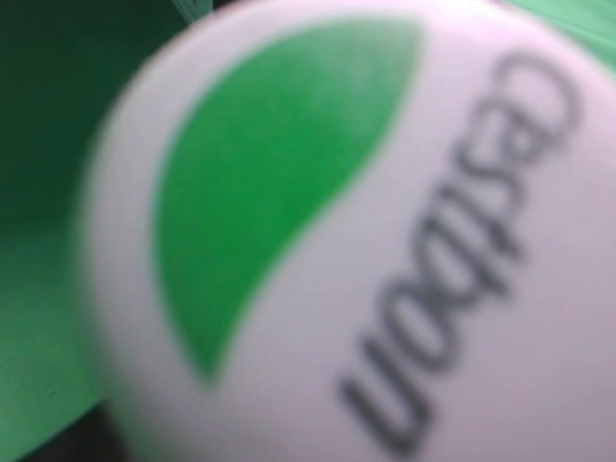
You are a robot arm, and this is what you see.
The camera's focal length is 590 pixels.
Of the spot at (15, 372) and the spot at (95, 18), the lower depth value goes to the spot at (15, 372).
Comparing the spot at (582, 31) and the spot at (48, 55), the more distant object is the spot at (582, 31).
The distance of the spot at (15, 372) from the spot at (582, 31) is about 62 cm.
From the camera's viewpoint, the closer of the spot at (130, 7) and the spot at (5, 142) is the spot at (5, 142).
Along the camera's viewing axis, the spot at (117, 101) is 51 cm out.
The spot at (48, 55) and the spot at (5, 142) sit about 10 cm from each other.
From the spot at (95, 18) to the spot at (130, 7) it is 4 cm.
